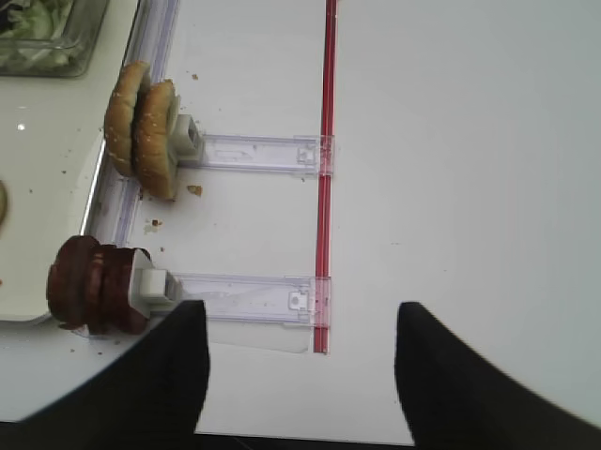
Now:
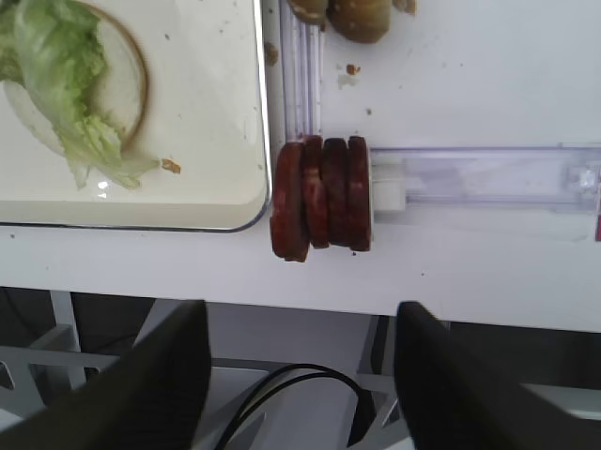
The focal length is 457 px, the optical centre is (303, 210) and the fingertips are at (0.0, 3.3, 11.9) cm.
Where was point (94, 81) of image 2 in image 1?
out of view
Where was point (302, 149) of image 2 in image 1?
[97, 245]
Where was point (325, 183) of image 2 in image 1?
[105, 263]
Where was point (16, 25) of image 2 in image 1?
out of view
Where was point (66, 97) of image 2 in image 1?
out of view
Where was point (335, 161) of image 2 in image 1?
[118, 252]
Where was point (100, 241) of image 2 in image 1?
out of view
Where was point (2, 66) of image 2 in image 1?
out of view
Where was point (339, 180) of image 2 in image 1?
[116, 263]
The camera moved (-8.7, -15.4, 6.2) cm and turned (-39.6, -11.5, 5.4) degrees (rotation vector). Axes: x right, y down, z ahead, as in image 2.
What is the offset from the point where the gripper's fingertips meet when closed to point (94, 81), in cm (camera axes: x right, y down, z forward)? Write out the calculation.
Same point in image 1: out of view, so can't triangulate
Depth ~ 26.2 cm
Right of the camera ~ -11.8 cm
Down from the camera ~ -7.4 cm
From the fingertips = (right, down, depth) - fingertips = (-11.8, -7.4, 26.2) - (0.0, 3.3, 11.9) = (-11.8, -10.7, 14.3) cm
Is that point where the fingertips would close? no
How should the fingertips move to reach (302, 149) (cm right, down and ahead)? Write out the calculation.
Same point in image 1: (97, 245)
Lens distortion: small
Corrected for the turn = (97, 245) rotated by (39.6, 11.5, -5.4) degrees = (162, -82)
Shift in y = -82 - 149 = -231 px
Pixels from centre = -82 - 210 = -292 px
Depth = (focal length * move down - pixels from centre * move ahead) / shift = (457 * (-15.4) - (-292) * 6.2) / (-231) = (-7037.8 - (-1810.4)) / (-231) = -5227.4 / (-231) = 22.6 cm
Right of the camera = (x - centre x) * depth / focal length = (302 - 303) * 22.6 / 457 = 0.0 cm
Down from the camera = (y - centre y) * depth / focal length = (149 - 210) * 22.6 / 457 = -3.0 cm
From the fingertips = (right, down, depth) - fingertips = (0.0, -3.0, 22.6) - (0.0, 3.3, 11.9) = (0.0, -6.3, 10.7) cm
Is that point where the fingertips would close? no
